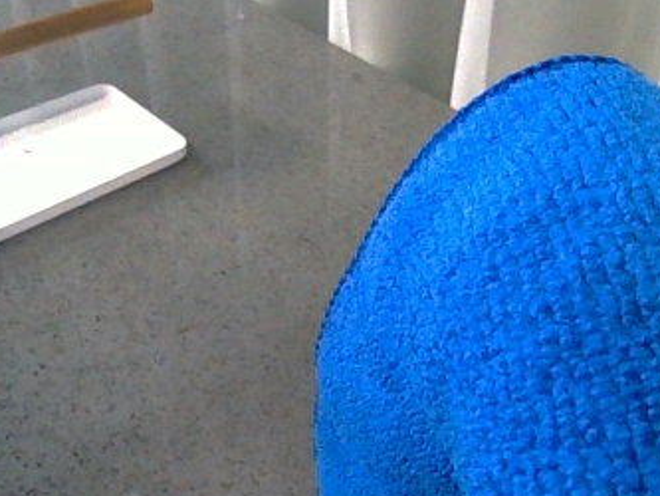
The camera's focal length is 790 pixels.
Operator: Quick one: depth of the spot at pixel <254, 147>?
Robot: 60.3 cm
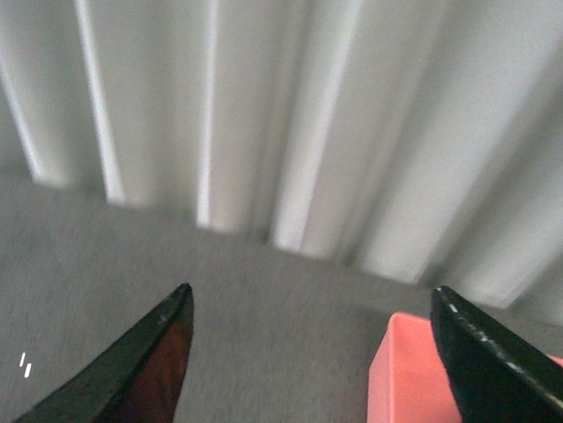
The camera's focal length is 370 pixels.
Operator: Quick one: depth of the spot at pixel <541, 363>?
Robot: 7.0 cm
